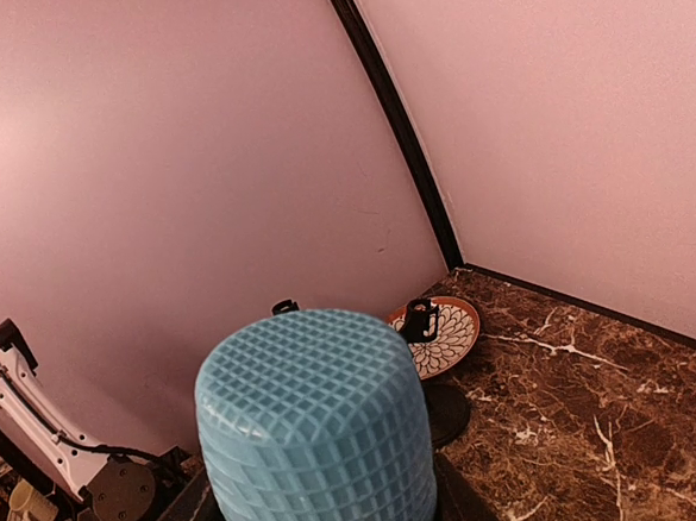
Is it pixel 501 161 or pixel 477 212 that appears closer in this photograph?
pixel 501 161

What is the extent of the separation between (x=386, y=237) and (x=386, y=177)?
122 mm

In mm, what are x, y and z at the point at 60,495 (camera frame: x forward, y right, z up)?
(589, -582, -481)

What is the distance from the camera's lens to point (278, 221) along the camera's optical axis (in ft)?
2.382

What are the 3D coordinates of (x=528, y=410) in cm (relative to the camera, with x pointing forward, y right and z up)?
(48.4, 24.3, -19.8)

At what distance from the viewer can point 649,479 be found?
1.041 ft

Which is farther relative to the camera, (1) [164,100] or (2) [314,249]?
(2) [314,249]

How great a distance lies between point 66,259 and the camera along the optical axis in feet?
1.841

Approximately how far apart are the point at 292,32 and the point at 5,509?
1380 millimetres

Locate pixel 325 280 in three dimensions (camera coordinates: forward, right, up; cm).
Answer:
(79.2, -4.4, -3.8)

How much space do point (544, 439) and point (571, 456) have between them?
1.78 inches

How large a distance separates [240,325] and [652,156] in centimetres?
70.5

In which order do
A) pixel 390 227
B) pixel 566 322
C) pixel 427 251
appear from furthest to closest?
1. pixel 427 251
2. pixel 390 227
3. pixel 566 322

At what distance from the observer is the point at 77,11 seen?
483 mm

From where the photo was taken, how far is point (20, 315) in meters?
0.534

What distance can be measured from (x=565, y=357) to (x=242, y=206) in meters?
0.577

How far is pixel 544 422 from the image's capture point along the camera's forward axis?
45.6 centimetres

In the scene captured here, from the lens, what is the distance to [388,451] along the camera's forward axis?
56 mm

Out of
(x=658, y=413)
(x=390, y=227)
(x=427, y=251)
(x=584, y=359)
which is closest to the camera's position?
(x=658, y=413)

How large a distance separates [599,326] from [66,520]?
1.078 m

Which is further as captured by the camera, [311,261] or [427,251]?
[427,251]

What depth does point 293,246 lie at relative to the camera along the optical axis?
74.9 cm

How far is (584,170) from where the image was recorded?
0.496 meters
